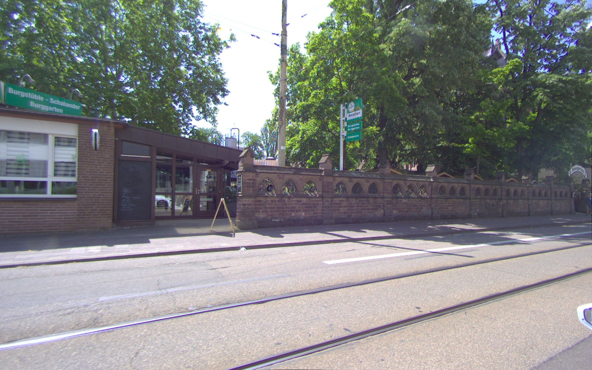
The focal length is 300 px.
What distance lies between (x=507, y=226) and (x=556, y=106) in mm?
18042

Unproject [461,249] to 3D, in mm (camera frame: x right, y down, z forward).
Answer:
(4346, 1592, 8073)

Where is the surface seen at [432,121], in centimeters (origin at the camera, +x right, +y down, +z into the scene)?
(808, -380, 1833)

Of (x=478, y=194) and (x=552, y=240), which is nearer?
(x=552, y=240)

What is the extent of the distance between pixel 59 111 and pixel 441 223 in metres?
15.1

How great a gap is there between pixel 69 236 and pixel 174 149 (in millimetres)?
4993

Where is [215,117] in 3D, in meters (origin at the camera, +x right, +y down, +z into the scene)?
(-7.39, -5.96, 27.11)

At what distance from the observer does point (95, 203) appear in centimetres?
964

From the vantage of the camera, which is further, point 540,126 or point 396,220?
point 540,126

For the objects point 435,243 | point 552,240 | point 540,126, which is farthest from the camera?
point 540,126

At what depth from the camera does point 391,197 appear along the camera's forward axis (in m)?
14.8

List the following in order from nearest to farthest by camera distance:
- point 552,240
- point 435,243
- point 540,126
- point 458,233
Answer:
point 435,243 < point 552,240 < point 458,233 < point 540,126

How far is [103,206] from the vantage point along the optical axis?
974 cm

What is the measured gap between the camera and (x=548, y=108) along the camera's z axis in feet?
91.8

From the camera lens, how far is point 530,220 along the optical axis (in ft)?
56.3

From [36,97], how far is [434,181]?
17166mm

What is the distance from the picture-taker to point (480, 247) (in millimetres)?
8381

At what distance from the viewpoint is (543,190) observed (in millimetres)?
23298

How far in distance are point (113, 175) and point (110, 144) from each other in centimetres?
100

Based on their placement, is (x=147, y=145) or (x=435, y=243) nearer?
(x=435, y=243)

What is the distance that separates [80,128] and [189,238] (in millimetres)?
4908

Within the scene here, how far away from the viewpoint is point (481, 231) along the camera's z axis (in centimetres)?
1253

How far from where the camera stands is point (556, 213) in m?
22.6
